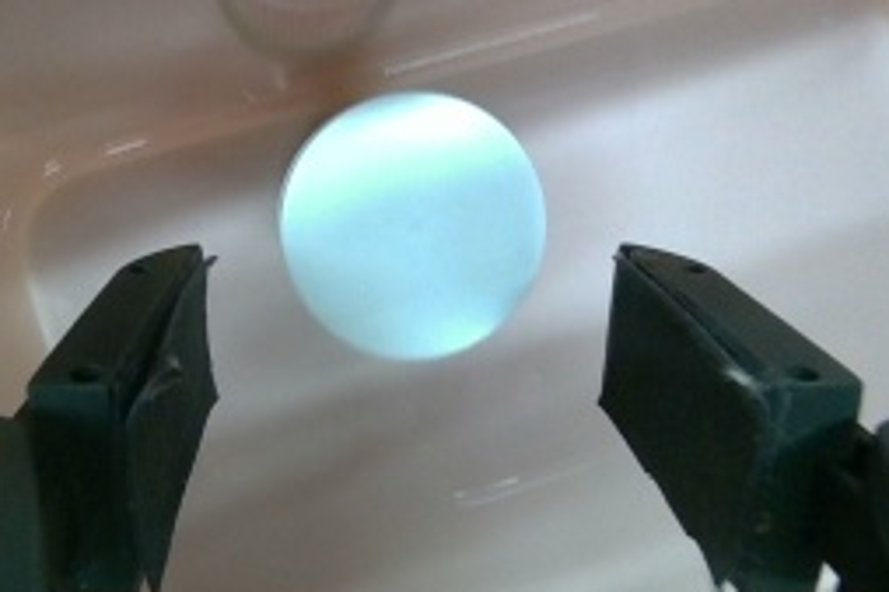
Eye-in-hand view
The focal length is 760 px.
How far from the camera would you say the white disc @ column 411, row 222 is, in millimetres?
approx. 111 mm
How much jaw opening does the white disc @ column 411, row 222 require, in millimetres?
approx. 39 mm
